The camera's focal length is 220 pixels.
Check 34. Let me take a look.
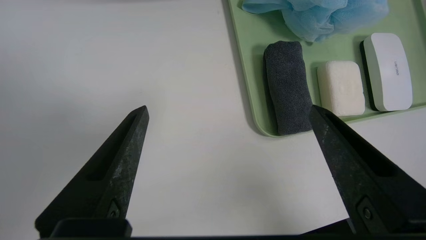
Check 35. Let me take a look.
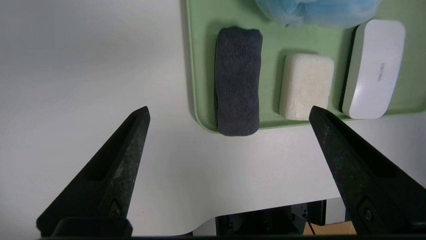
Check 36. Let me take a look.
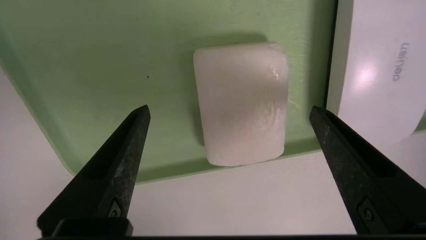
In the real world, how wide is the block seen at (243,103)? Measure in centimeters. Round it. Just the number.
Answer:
6
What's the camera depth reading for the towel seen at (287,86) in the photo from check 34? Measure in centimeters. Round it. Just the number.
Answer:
28
